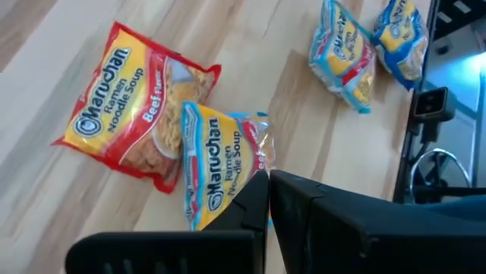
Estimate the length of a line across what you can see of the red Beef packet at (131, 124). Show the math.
Real size ≈ 13.2 cm
Edges: (112, 169), (165, 46)
Apparent size = √((165 - 112)² + (169 - 46)²) = 134 px
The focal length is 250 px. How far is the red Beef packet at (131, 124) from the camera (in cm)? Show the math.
Depth = focal length · real size / apparent size = 250 · 13.2 / 134 = 24.6 cm
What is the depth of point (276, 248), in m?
0.30
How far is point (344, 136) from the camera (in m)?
0.36
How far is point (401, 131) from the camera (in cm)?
39.6
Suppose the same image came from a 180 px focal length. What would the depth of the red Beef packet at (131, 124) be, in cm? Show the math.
Depth = focal length · real size / apparent size = 180 · 13.2 / 134 = 17.7 cm
